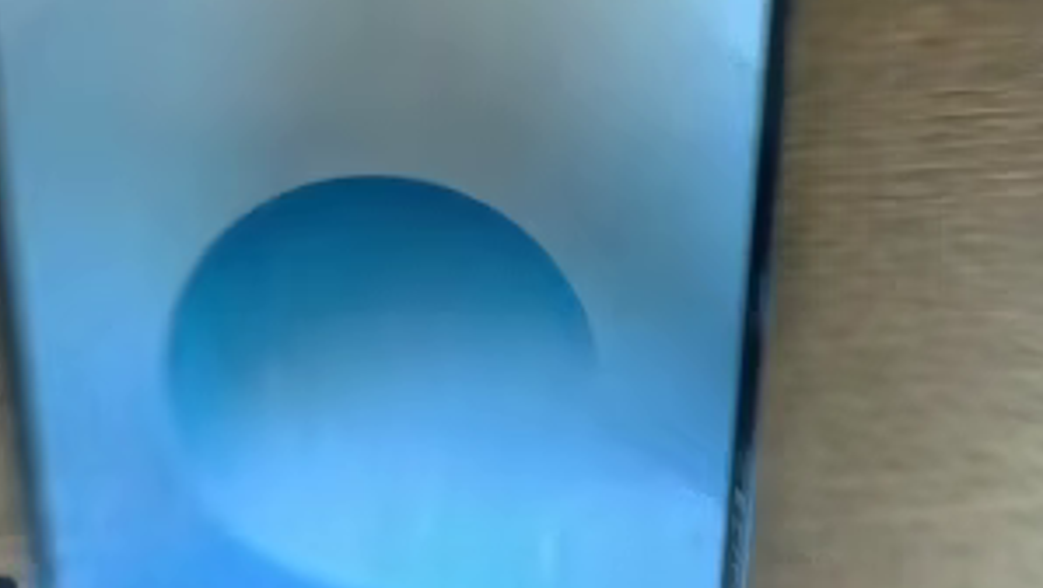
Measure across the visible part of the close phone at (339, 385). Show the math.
True size: about 7.9 cm
Edge pixels: (15, 385), (754, 385)
Size in the image = 754 - 15 = 739 px
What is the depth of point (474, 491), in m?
0.122
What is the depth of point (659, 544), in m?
0.125
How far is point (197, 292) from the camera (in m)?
0.116
